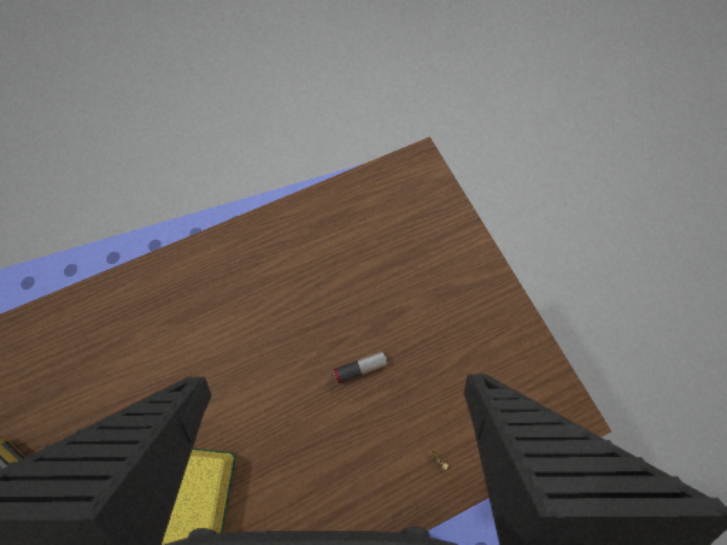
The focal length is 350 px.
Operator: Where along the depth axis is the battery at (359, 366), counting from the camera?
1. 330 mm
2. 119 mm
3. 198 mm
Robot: 1
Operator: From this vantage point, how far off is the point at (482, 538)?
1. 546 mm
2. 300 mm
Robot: 2
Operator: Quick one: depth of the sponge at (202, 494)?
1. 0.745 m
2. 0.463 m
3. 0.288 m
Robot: 3
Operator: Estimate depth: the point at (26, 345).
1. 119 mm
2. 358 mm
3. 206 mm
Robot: 2
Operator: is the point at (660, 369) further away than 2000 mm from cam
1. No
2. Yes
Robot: 1
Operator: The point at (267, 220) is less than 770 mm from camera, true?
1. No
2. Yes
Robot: 2
